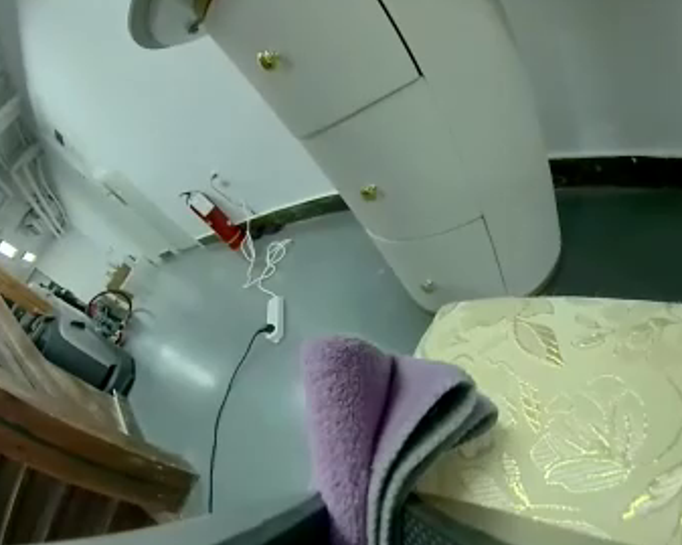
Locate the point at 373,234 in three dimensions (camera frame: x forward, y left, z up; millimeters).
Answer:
(588, -61, 74)

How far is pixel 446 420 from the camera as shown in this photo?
0.09 metres

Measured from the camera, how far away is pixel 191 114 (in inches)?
54.45

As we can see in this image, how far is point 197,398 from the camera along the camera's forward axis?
112.0cm

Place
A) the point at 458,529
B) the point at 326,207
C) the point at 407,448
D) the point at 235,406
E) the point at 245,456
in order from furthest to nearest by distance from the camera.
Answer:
1. the point at 326,207
2. the point at 235,406
3. the point at 245,456
4. the point at 407,448
5. the point at 458,529

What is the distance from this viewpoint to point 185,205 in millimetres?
2265

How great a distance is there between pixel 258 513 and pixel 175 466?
3.308 ft

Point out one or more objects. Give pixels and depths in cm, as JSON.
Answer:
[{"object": "cloth", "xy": [365, 422], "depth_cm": 9.0}]

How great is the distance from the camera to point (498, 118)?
1.234 ft

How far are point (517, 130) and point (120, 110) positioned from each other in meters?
2.15

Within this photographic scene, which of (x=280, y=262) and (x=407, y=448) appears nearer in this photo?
(x=407, y=448)

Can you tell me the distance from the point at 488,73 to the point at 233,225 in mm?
1912

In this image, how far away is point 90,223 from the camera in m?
4.03

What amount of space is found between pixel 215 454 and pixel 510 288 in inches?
38.03

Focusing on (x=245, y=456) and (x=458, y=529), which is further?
(x=245, y=456)

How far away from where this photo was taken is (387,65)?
12.95 inches

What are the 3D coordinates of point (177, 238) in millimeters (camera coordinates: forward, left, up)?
(2975, 1648, 391)

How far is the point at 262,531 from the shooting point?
6.0 cm
